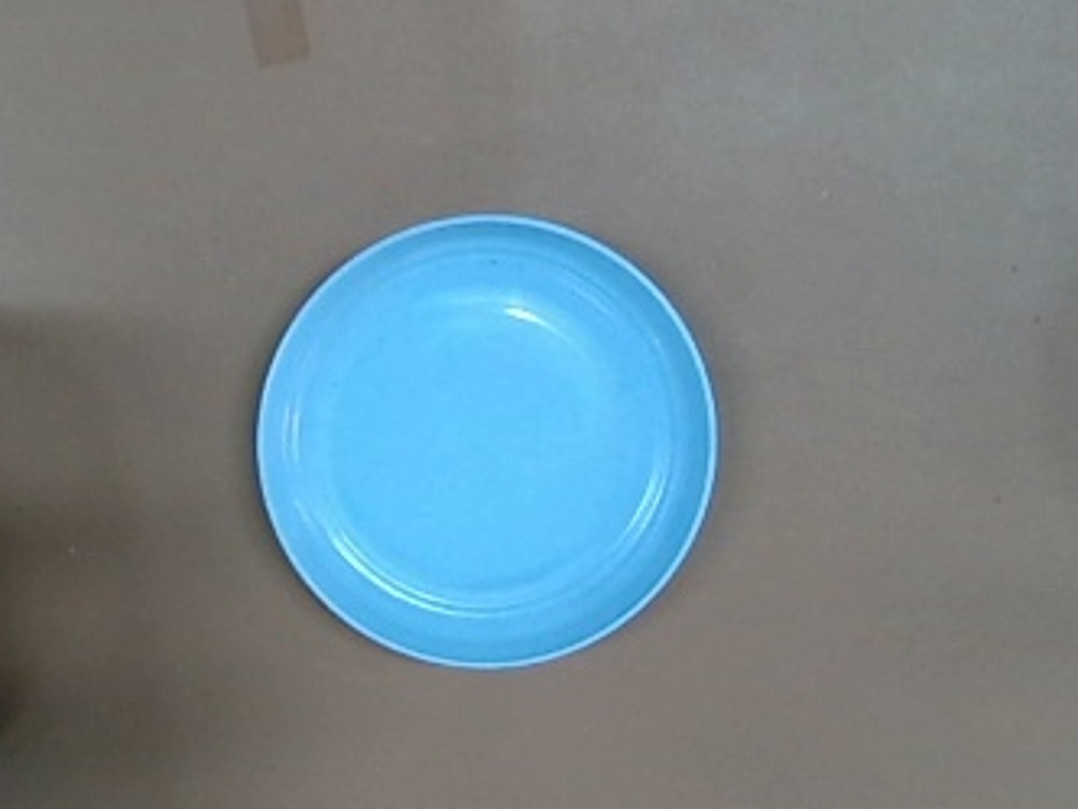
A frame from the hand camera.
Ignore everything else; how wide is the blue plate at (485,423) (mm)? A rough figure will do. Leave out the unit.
199

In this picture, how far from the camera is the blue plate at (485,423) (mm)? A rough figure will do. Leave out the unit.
558

